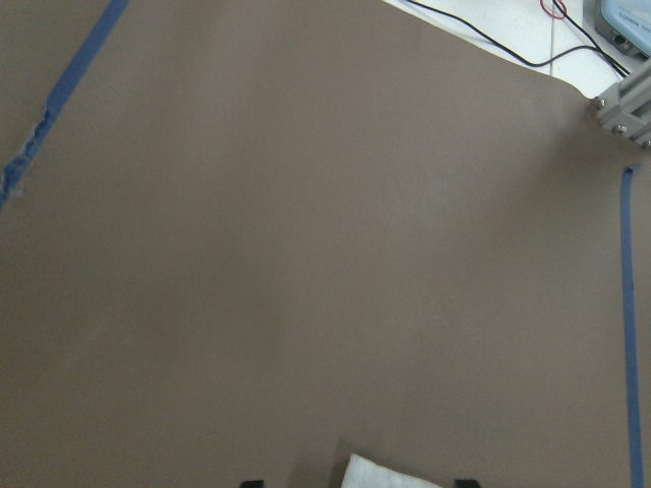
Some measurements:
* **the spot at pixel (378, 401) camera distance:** 26.1 cm.
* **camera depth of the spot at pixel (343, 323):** 27.1 cm.
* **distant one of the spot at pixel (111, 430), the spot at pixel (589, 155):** The spot at pixel (589, 155).
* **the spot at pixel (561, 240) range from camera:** 34.5 cm.
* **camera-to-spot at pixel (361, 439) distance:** 25.1 cm.
